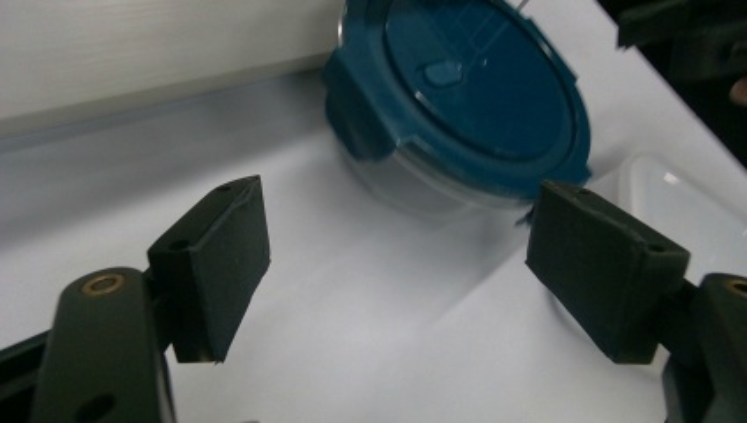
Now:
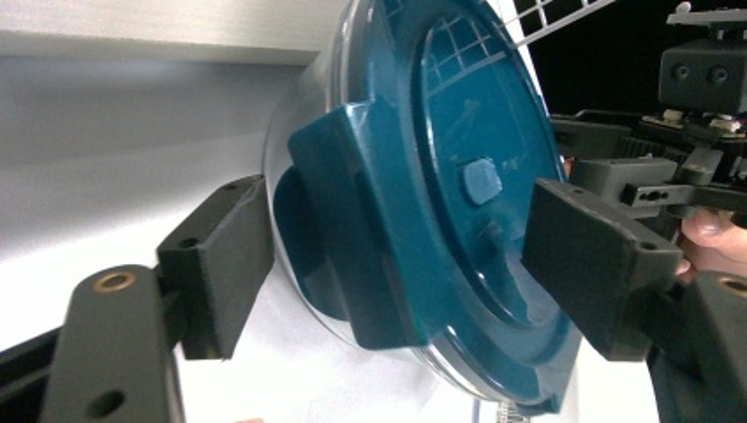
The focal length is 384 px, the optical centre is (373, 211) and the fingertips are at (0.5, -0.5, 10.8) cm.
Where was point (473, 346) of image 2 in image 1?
[449, 157]
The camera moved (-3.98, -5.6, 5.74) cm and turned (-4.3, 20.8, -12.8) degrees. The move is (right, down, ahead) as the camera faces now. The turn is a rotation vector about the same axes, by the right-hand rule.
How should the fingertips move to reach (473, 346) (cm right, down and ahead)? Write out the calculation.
Match in image 1: (449, 157)
Lens distortion: small
With the camera's turn undone = (449, 157) rotated by (4.3, -20.8, 12.8) degrees = (323, 131)
Parallax in y = 131 - 346 = -215 px
Pixels from centre = 131 - 211 = -80 px
Depth = (focal length * move down - pixels from centre * move ahead) / parallax = (384 * (-5.6) - (-80) * 5.74) / (-215) = (-2150.4 - (-459.2)) / (-215) = -1691.2 / (-215) = 7.9 cm
Right of the camera = (x - centre x) * depth / focal length = (473 - 373) * 7.9 / 384 = 2.1 cm
Down from the camera = (y - centre y) * depth / focal length = (346 - 211) * 7.9 / 384 = 2.8 cm
Offset = (right, down, depth) - fingertips = (2.1, 2.8, 7.9) - (0.5, -0.5, 10.8) = (1.6, 3.3, -2.9) cm
Between the fingers? no
